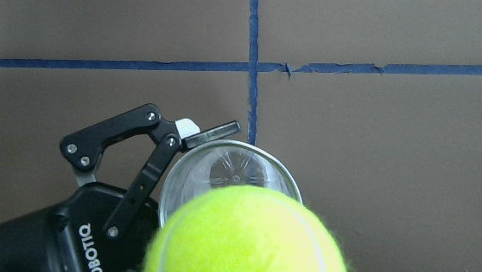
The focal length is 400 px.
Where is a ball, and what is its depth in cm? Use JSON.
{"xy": [238, 238], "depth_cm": 14.2}
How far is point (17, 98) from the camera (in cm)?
45.2
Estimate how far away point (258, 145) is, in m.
0.420
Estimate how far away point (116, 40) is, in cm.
45.0
